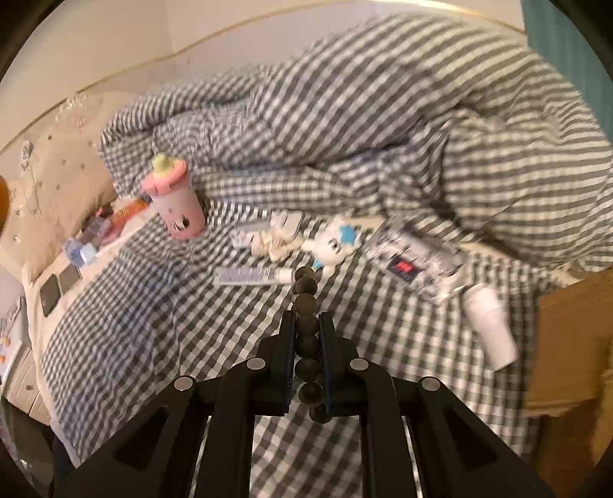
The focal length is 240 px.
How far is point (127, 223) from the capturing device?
495 millimetres

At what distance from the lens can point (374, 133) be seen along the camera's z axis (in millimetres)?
274

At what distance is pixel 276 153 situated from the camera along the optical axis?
33.8 cm

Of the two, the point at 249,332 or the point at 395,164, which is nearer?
the point at 249,332

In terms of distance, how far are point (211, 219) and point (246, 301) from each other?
0.755 ft

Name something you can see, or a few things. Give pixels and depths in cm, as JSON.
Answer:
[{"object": "tube", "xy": [253, 277], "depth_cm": 30.5}, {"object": "white plush toy", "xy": [333, 245], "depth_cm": 28.8}, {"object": "packet", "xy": [414, 264], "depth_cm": 26.5}, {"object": "pink cartoon cup", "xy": [174, 199], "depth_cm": 34.7}, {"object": "white bottle", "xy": [492, 326], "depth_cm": 18.3}]

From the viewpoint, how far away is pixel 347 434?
0.166 m

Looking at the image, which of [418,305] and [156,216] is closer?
[418,305]

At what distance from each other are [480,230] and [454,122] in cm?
14.9

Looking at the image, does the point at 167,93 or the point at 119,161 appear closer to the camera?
the point at 167,93

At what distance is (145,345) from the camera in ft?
0.790

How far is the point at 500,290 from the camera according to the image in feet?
0.761

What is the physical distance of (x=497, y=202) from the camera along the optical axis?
0.706 ft

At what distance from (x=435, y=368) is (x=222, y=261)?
0.319 m

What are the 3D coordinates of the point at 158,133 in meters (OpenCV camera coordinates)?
(-0.363, -0.301, 0.437)

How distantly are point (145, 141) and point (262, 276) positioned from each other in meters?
0.498

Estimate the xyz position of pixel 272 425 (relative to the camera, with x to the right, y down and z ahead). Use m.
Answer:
(-0.032, 0.157, 0.177)

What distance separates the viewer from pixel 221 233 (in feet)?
1.320
